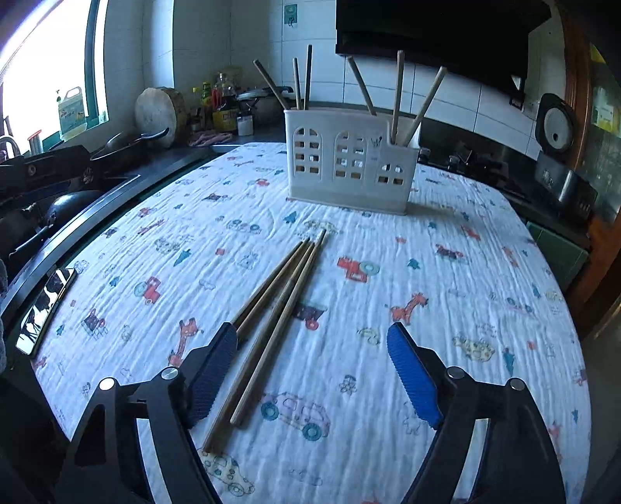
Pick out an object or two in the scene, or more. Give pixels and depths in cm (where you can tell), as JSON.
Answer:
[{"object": "phone", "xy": [44, 306]}, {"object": "white cloth", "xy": [446, 317], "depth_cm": 20.2}, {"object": "loose chopsticks", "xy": [271, 310], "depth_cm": 21.1}, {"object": "white holder", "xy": [349, 166], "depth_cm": 31.1}]

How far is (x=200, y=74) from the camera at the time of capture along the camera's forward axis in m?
0.797

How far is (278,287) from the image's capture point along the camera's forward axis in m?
0.232

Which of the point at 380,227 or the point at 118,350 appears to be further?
the point at 380,227

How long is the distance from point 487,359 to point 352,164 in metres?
0.290

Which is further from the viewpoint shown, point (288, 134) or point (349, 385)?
point (288, 134)

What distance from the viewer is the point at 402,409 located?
0.141m

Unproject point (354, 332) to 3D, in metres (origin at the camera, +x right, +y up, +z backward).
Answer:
(0.038, -0.058, -0.195)

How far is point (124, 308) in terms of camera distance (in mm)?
201

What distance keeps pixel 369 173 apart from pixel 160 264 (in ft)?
0.994

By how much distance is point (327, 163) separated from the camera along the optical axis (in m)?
0.317

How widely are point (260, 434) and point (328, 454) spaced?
4.8 cm

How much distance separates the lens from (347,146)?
29.2cm

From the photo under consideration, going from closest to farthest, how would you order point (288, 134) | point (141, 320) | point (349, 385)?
point (349, 385), point (141, 320), point (288, 134)

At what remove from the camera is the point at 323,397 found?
0.152 meters

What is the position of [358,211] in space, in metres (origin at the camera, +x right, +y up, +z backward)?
(0.072, 0.078, -0.346)

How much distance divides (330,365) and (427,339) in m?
0.090

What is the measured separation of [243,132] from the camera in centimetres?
83.5
